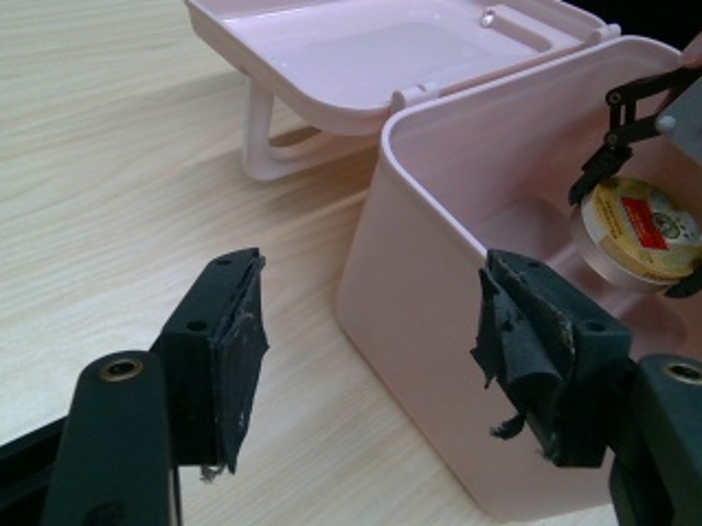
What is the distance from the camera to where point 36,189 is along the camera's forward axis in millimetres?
283

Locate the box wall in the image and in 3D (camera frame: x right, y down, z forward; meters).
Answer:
[417, 250], at (0.025, -0.005, 0.181)

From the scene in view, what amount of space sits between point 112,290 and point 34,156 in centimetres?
11.9

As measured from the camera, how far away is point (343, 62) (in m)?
0.281

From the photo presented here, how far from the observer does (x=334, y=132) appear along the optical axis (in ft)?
0.686

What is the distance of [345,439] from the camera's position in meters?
0.236

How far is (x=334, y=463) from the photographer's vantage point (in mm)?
228

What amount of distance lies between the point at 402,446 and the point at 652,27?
0.464m

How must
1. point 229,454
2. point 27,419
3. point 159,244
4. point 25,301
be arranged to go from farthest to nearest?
point 159,244, point 25,301, point 27,419, point 229,454

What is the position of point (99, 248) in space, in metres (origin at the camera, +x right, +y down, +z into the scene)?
(-0.145, -0.008, 0.268)

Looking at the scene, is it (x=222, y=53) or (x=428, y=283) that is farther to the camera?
(x=222, y=53)

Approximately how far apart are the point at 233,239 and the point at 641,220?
0.788 ft

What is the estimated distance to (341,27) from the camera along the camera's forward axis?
30.9cm

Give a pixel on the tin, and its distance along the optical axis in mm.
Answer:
[643,233], 274 mm

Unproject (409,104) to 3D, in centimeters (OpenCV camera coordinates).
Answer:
(2.3, -6.4, 19.2)

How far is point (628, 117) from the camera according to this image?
0.896 ft

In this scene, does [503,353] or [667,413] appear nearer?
[667,413]

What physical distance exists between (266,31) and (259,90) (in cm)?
6.6

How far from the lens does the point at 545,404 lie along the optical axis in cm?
7.9
